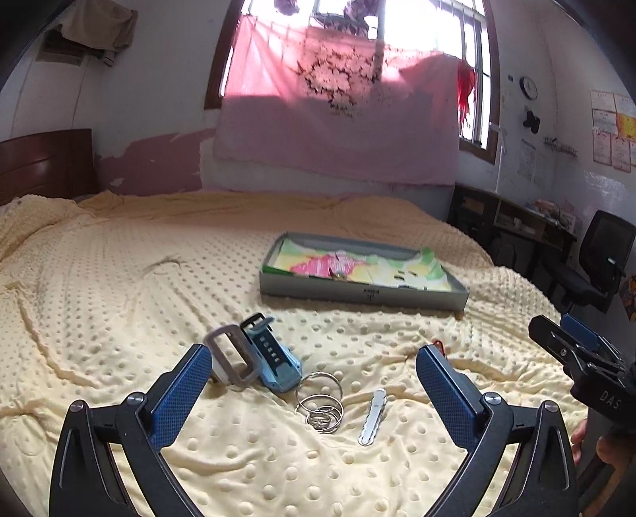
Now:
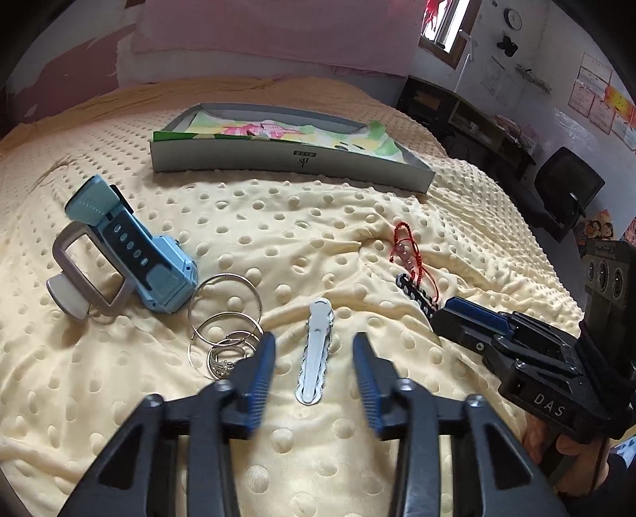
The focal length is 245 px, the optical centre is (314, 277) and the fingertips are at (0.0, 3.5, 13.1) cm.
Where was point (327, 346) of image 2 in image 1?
[380, 415]
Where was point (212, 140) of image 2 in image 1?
[307, 279]
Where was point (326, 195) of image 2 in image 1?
[385, 324]
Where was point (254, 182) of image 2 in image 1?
[337, 312]
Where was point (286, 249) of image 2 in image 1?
[359, 360]
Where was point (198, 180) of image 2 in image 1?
[296, 307]
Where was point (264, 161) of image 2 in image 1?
[343, 296]
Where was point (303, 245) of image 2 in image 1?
[369, 358]
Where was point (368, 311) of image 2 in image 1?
[405, 398]
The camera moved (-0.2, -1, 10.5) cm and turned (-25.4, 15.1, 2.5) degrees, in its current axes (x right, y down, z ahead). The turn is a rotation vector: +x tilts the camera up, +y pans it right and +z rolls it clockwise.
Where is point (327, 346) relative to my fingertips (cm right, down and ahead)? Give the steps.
In image 1: (380, 415)
Lens distortion: too large to triangulate
Depth ≈ 12.6 cm
Right of the camera ≈ 0.7 cm
Down from the camera ≈ 3.7 cm
From the fingertips = (right, down, depth) - fingertips = (0.7, 3.7, 12.6) - (0.0, 3.5, 13.1) = (0.7, 0.2, -0.5) cm
Between the fingers? yes
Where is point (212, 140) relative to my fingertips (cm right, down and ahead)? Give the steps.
In image 1: (307, 279)
Lens distortion: too large to triangulate
Depth ≈ 19.4 cm
Right of the camera ≈ -9.8 cm
Down from the camera ≈ -13.2 cm
From the fingertips = (right, down, depth) - fingertips = (-9.8, -13.2, 19.4) - (0.0, 3.5, 13.1) = (-9.8, -16.7, 6.3) cm
Between the fingers? no
